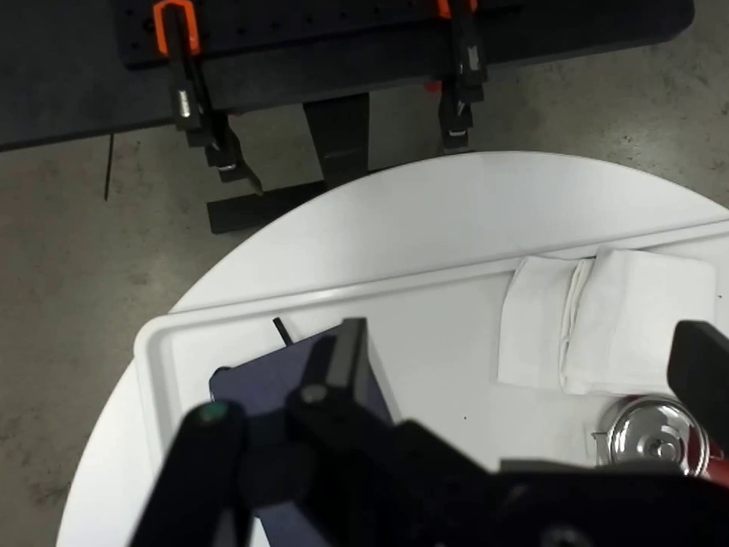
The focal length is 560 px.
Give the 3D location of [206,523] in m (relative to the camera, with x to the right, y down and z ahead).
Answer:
(-0.023, 0.037, 0.085)

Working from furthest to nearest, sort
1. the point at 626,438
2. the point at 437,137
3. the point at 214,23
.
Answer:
1. the point at 437,137
2. the point at 626,438
3. the point at 214,23

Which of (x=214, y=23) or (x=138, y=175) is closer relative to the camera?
(x=214, y=23)

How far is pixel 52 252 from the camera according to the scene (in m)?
1.354

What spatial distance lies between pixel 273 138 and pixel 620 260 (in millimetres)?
986

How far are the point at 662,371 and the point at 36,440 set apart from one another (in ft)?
4.423

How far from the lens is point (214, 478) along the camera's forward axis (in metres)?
0.094

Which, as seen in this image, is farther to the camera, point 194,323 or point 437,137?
point 437,137

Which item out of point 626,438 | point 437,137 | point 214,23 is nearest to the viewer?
point 214,23

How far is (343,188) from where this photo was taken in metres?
0.563

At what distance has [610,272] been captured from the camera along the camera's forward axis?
0.513 meters

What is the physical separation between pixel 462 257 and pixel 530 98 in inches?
37.64

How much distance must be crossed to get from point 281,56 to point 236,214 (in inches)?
32.18

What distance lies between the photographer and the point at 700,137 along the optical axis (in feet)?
4.413

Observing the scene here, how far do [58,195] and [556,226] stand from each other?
47.87 inches

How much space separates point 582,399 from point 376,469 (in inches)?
20.41

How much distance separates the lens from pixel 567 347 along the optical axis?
0.537 m

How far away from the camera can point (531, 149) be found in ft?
4.439

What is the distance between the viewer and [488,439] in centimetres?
54.8

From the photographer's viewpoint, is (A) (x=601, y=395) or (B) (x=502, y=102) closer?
(A) (x=601, y=395)

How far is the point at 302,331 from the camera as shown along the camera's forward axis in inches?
21.57

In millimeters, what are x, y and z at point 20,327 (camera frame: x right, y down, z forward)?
(-782, 123, 1349)

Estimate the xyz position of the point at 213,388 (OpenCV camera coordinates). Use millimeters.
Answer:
(-138, 106, 527)
